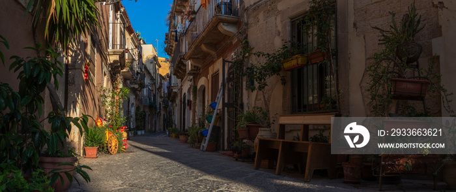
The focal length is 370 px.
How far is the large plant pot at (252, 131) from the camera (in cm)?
694.9
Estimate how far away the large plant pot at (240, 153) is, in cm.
726.2
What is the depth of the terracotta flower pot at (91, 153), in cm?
690.6
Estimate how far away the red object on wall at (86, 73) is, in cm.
736.7
